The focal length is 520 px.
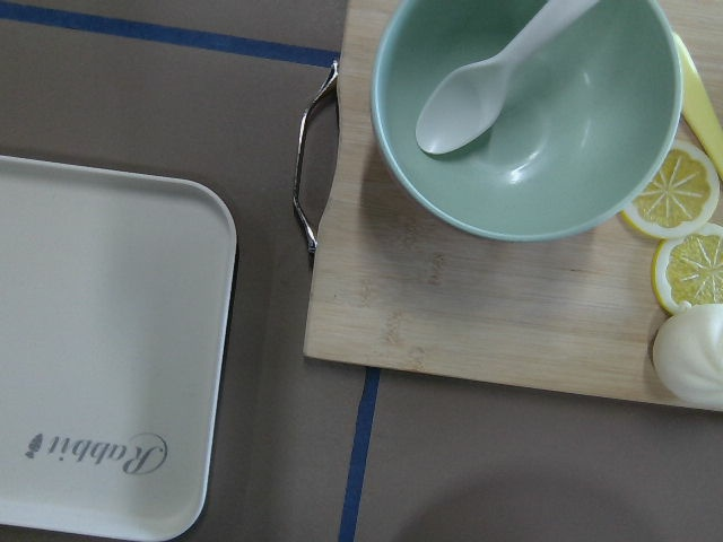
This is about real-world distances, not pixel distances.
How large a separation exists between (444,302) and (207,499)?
0.631 ft

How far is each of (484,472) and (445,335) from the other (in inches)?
3.61

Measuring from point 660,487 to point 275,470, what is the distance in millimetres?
241

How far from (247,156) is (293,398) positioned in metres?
0.150

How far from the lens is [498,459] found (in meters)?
0.324

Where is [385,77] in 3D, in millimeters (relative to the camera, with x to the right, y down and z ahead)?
(11, -90, 245)

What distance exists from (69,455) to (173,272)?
5.18 inches

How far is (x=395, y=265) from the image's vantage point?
0.307m

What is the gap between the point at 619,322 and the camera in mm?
311

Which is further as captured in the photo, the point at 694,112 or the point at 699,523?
the point at 699,523

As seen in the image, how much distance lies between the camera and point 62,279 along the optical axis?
317 millimetres

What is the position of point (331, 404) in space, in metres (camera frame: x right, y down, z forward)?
(-0.019, 0.084, 0.322)

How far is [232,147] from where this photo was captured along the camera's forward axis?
1.031 ft

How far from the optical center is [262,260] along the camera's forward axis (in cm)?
31.8

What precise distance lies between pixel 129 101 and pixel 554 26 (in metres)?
0.241

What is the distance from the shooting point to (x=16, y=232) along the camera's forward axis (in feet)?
1.036

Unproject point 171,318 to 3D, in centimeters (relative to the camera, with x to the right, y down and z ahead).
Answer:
(-11.6, 3.1, 31.8)

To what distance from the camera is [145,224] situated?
0.315m

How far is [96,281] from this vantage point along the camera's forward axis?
0.317m

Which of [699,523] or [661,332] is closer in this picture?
[661,332]
